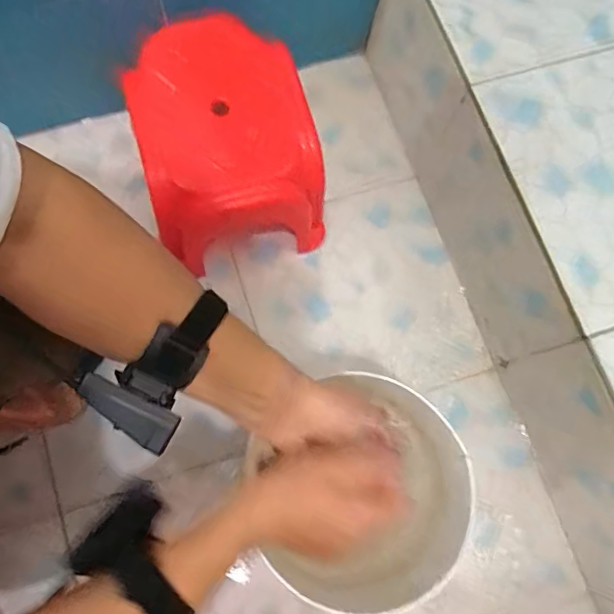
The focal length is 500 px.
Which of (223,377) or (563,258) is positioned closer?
(223,377)

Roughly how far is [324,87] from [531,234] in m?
0.39

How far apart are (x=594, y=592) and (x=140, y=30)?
2.929ft

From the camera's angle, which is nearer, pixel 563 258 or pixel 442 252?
pixel 563 258

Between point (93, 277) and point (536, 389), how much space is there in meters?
0.54

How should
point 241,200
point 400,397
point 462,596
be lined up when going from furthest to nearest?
point 462,596
point 241,200
point 400,397

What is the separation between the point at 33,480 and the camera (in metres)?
0.58

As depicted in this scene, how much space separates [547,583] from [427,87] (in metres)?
0.65

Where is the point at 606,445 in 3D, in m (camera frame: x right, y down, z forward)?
(0.307, 0.143, 0.525)

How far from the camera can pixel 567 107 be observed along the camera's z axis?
0.57 meters

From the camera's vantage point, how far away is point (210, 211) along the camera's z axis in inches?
22.10

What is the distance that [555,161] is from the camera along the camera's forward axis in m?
0.55

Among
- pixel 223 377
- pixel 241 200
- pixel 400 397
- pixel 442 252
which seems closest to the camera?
pixel 223 377

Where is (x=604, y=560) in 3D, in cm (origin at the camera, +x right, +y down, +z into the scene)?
(33.9, 29.1, 58.0)

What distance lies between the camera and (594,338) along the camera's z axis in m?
0.51

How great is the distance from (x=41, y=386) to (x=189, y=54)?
0.43 metres

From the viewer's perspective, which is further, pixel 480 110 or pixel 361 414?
pixel 480 110

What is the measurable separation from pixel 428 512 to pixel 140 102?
0.54 metres

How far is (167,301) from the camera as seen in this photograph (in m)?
0.30

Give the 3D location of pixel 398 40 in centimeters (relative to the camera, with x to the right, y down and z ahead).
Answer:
(11.9, -35.0, 68.2)

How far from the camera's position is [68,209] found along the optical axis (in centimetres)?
27.3

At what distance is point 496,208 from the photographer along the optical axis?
1.945 ft

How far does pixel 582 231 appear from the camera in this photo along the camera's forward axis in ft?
1.75
